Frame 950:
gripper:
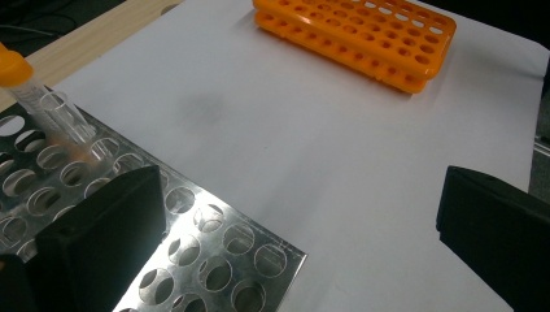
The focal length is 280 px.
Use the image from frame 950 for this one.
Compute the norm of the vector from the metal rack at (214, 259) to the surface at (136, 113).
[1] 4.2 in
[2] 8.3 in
[2] 8.3 in

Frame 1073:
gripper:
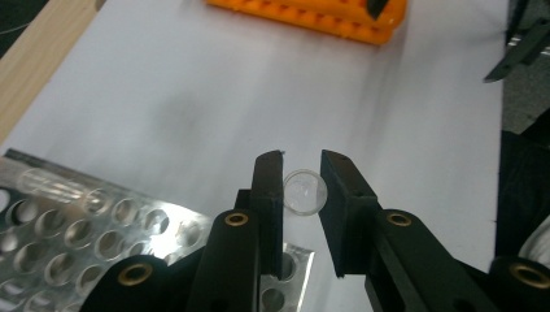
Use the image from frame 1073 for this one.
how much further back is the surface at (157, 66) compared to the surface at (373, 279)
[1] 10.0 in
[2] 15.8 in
[1] 10.0 in

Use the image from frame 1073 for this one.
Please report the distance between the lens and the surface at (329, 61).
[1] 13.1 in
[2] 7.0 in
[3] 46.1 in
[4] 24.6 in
[1] 13.1 in

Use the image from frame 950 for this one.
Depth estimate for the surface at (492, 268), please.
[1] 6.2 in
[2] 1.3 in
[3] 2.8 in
[3] 2.8 in

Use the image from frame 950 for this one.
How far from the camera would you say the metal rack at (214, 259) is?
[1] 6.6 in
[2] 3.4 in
[1] 6.6 in

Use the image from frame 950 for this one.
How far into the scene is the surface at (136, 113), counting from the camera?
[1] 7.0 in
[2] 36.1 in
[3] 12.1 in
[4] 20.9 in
[3] 12.1 in

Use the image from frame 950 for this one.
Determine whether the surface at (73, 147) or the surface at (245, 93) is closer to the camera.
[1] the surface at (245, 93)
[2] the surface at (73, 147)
[2] the surface at (73, 147)

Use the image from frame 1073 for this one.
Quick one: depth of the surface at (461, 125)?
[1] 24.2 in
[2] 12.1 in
[2] 12.1 in

